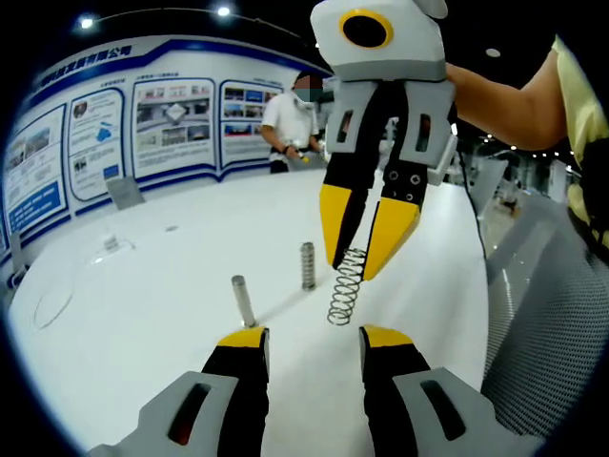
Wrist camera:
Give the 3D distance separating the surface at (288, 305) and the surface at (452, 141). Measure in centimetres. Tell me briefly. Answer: My estimate is 20.8 cm.
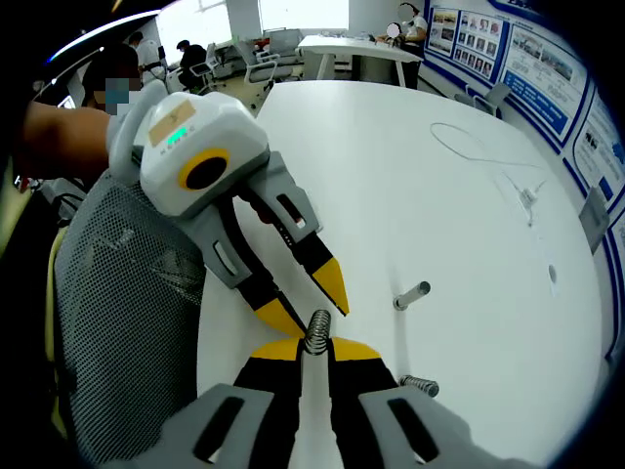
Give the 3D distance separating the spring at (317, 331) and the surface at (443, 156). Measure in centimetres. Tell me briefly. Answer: My estimate is 38.7 cm.
